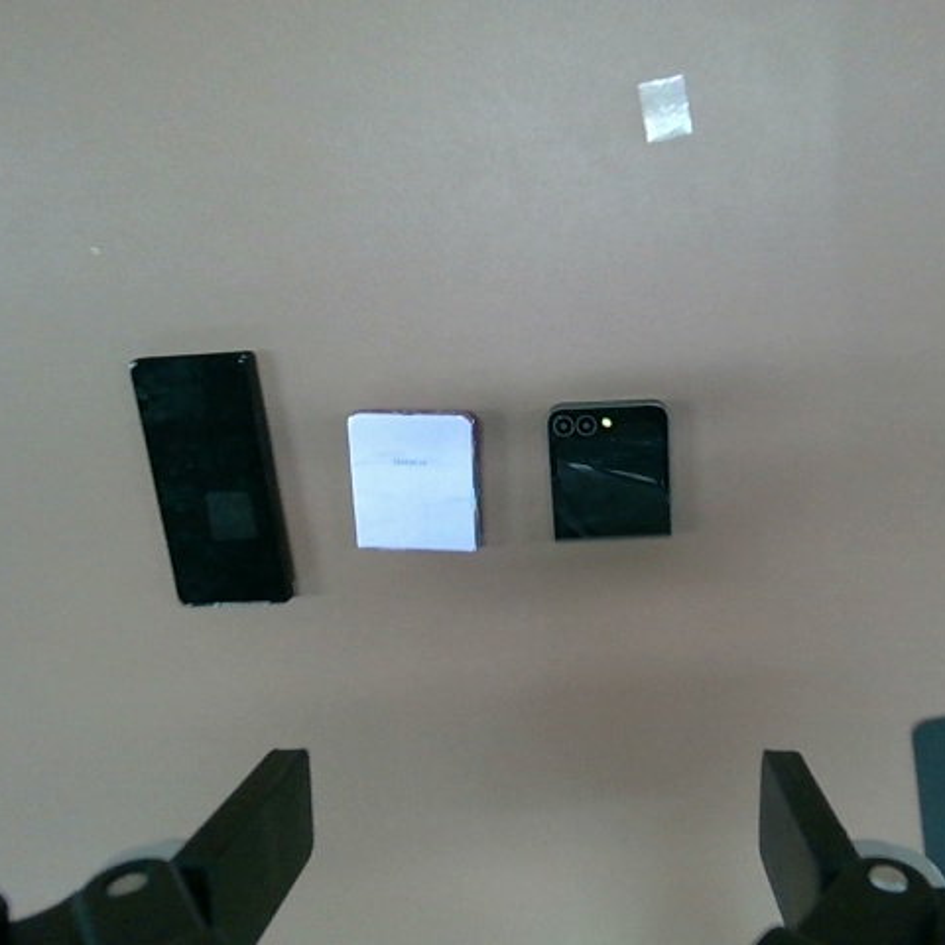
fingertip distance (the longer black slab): 37 centimeters
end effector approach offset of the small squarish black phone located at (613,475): 30 centimeters
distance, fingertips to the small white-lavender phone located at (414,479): 31 centimeters
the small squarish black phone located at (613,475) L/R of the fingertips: right
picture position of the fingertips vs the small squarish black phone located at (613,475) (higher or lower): lower
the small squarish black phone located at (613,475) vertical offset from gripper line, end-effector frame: up by 4 centimeters
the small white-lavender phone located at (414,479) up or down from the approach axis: up
